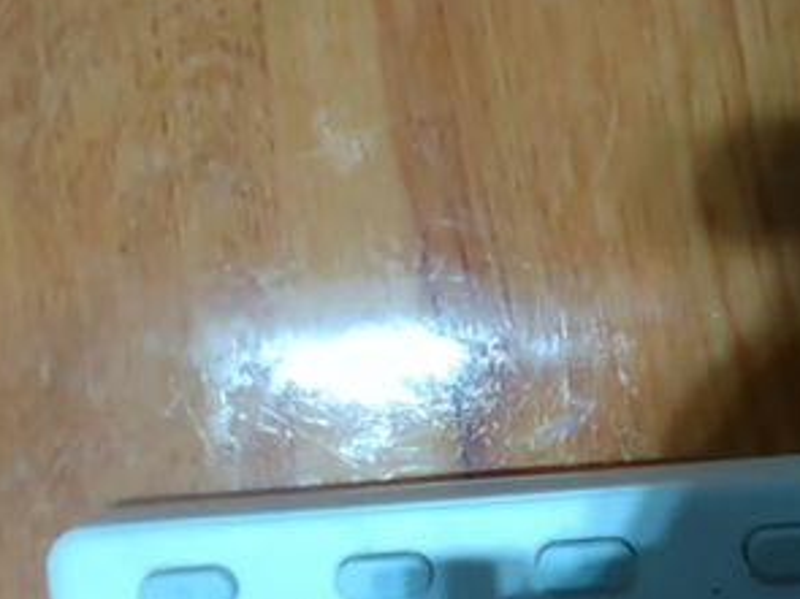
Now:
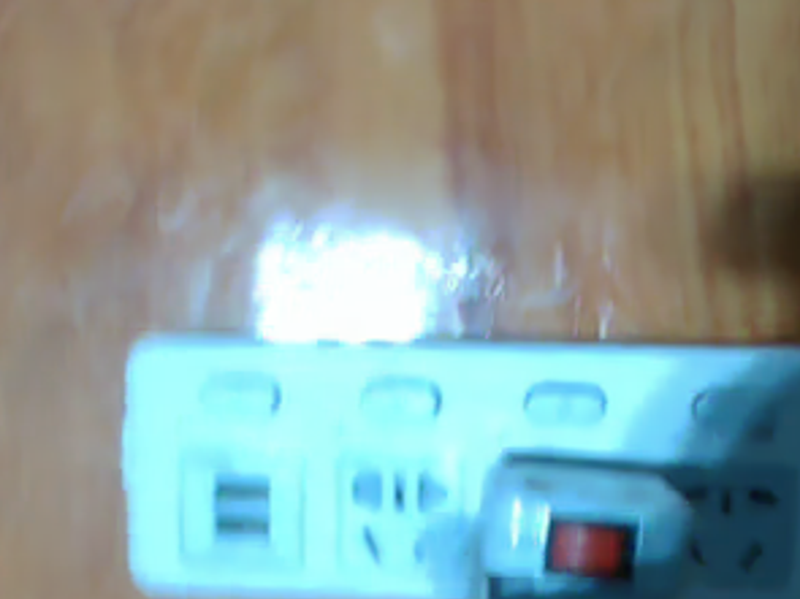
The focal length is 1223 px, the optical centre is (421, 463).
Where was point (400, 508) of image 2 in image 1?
out of view
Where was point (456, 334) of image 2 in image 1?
[451, 482]
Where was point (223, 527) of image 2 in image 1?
out of view
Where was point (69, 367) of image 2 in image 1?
out of view
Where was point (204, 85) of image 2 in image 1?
[121, 224]
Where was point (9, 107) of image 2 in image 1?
out of view
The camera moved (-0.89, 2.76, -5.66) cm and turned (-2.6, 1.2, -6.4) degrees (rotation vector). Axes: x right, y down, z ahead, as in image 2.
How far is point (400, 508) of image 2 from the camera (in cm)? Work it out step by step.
Match in image 1: out of view, so can't triangulate
Depth ≈ 31.8 cm
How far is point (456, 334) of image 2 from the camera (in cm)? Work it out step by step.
Match in image 1: (451, 482)
Lens distortion: small
Corrected for the turn = (451, 482) rotated by (2.6, -1.2, 6.4) degrees = (426, 428)
Parallax in y = 428 - 334 = 94 px
Pixels from centre = 428 - 463 = -35 px
Depth = (focal length * move down - pixels from centre * move ahead) / parallax = (1223 * 2.76 - (-35) * (-5.66)) / 94 = (3375.48 - 198.1) / 94 = 3177.38 / 94 = 33.8 cm
